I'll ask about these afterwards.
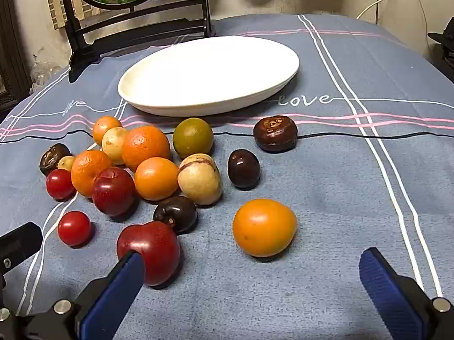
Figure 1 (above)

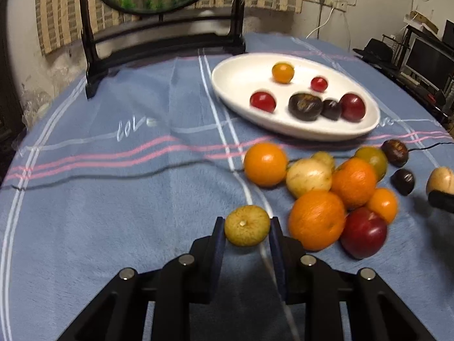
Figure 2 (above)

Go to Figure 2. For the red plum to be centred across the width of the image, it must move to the left.
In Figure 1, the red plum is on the left.
